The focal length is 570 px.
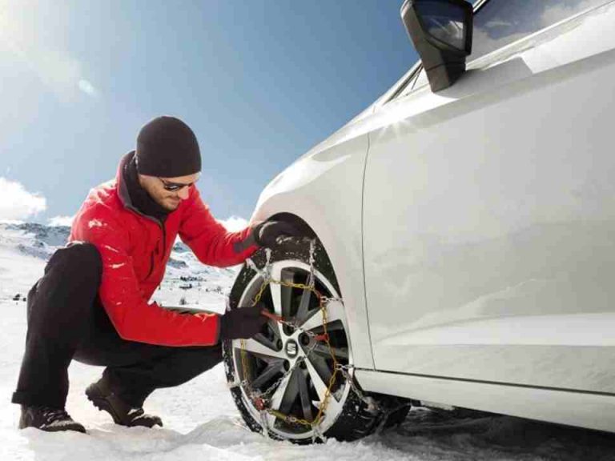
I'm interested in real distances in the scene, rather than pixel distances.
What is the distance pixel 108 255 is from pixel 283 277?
742 mm

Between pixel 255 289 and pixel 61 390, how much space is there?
0.88m

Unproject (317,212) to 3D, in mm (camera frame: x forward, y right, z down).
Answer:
(2021, 35, -64)

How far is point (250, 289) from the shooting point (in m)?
2.39

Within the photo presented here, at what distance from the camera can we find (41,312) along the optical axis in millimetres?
2316

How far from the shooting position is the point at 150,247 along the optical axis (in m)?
2.68

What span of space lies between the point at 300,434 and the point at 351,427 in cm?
24

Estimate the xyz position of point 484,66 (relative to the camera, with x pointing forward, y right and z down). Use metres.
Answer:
(1.60, 0.49, -0.46)

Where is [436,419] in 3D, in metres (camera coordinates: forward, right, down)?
(2.45, 0.55, 0.81)

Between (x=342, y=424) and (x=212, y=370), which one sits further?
(x=212, y=370)

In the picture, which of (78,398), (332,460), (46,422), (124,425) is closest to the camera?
(332,460)

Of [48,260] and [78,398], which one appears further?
[78,398]

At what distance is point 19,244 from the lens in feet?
192

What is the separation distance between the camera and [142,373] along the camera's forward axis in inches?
105

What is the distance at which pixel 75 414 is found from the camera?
2.87 m

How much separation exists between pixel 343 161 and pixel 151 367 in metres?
1.44

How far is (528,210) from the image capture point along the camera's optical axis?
1.36 metres

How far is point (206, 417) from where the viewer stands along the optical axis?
2.86 m

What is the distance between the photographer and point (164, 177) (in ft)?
8.25

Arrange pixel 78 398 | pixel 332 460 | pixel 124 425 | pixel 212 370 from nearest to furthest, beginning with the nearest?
pixel 332 460
pixel 124 425
pixel 78 398
pixel 212 370

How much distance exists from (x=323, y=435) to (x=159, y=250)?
1.24 m

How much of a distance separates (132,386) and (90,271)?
66 cm
